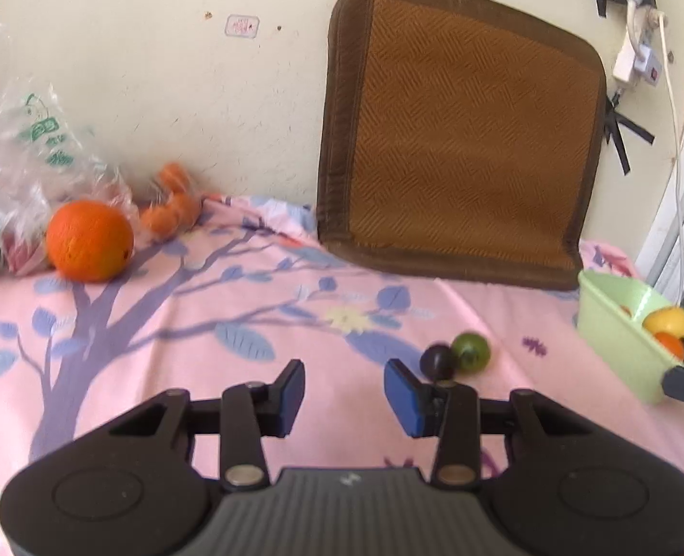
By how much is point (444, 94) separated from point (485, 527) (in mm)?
396

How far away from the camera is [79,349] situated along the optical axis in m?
0.167

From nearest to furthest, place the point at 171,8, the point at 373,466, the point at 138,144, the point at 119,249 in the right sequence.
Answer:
the point at 373,466, the point at 119,249, the point at 171,8, the point at 138,144

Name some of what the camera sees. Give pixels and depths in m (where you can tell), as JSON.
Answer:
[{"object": "brown woven mat", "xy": [462, 136], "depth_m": 0.369}, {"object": "green round fruit", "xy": [472, 351], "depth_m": 0.211}, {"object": "small dark round fruit", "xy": [436, 360], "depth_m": 0.204}, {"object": "large orange", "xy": [89, 240], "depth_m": 0.204}, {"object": "crumpled clear plastic bag", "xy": [14, 146]}]

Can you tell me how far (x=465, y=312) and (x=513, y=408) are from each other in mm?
214

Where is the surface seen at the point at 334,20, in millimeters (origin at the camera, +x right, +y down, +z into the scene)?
(-9, -257, 292)

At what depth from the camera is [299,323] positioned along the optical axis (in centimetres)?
24.0

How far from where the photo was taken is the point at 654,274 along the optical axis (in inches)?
19.82

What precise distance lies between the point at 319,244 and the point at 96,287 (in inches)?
8.56

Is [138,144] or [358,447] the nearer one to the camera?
[358,447]

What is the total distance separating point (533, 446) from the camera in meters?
0.062

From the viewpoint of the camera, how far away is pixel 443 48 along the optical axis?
12.36 inches

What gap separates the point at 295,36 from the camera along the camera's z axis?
306 millimetres

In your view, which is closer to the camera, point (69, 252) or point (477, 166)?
point (69, 252)

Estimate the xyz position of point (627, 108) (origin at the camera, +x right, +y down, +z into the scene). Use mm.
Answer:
(440, -267, 376)

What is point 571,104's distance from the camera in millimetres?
351

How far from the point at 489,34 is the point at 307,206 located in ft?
0.952

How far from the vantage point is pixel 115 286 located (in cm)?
22.7
